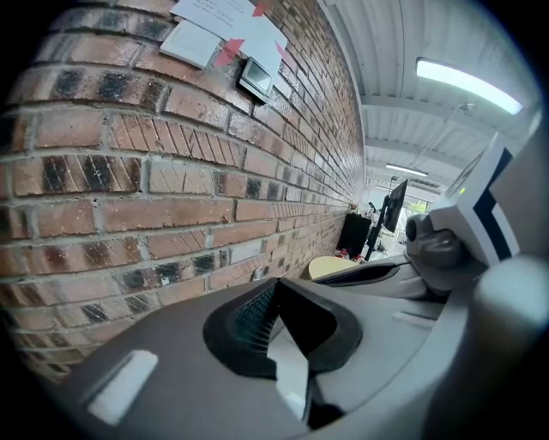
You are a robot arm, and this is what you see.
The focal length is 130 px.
How far is the spot at pixel (232, 108) from me, looking through this camera? (in millimeters) Reply in plain English.
Answer: The spot at pixel (232, 108) appears at a camera distance of 207 mm.
what is distance of the spot at pixel (262, 153) to the camera
(in millimeters) Reply in plain English.
Answer: Seen from the camera, the spot at pixel (262, 153) lies at a depth of 306 mm.
When you look at this photo, can you tell me which of the two, the spot at pixel (383, 192) or the spot at pixel (311, 292), is positioned farther away from the camera that took it? Reply in plain English.
Answer: Ranking the spot at pixel (383, 192) and the spot at pixel (311, 292) by depth, the farther comes out as the spot at pixel (383, 192).
By what amount is the spot at pixel (343, 207) deeper than the spot at pixel (196, 210)? (in millimeters) Reply in plain English.
Answer: Behind the spot at pixel (196, 210), at a greater camera distance, sits the spot at pixel (343, 207), by 1304 mm.
